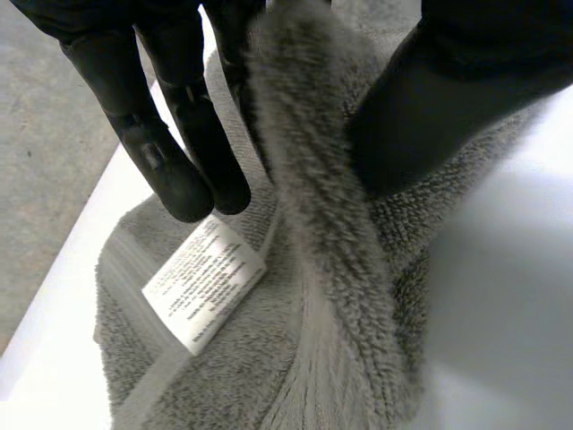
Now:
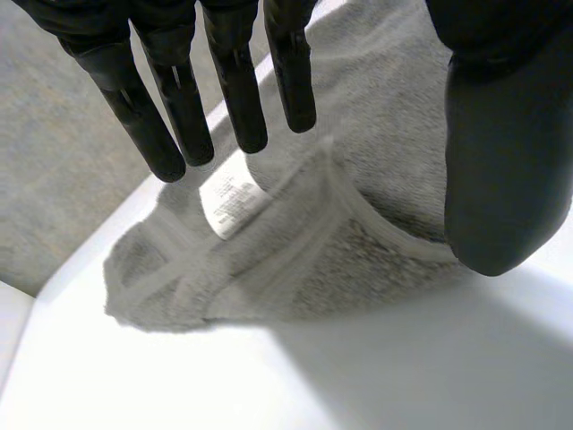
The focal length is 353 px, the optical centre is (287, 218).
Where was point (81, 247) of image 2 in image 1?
[23, 322]
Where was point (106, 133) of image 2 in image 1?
[10, 186]
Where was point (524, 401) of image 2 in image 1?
out of view
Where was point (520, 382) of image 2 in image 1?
out of view
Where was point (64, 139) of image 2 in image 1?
out of view
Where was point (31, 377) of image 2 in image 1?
out of view
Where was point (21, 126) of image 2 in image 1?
out of view
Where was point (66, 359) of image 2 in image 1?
out of view
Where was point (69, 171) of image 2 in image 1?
out of view
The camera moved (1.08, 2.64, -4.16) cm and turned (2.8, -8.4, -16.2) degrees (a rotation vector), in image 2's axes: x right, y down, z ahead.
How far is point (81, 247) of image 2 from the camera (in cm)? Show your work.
Same point in image 1: (23, 322)
Lens distortion: small
Corrected for the turn = (23, 322) rotated by (-2.8, 8.4, 16.2) degrees = (75, 265)
Shift in y = 265 - 247 = 18 px
Pixels from centre = 265 - 218 = 47 px
Depth = (focal length * move down - pixels from centre * move ahead) / shift = (353 * 2.64 - 47 * (-4.16)) / 18 = (931.92 - (-195.52)) / 18 = 1127.44 / 18 = 62.6 cm
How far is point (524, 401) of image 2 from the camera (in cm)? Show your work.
Same point in image 1: out of view, so can't triangulate
Depth: about 12.0 cm
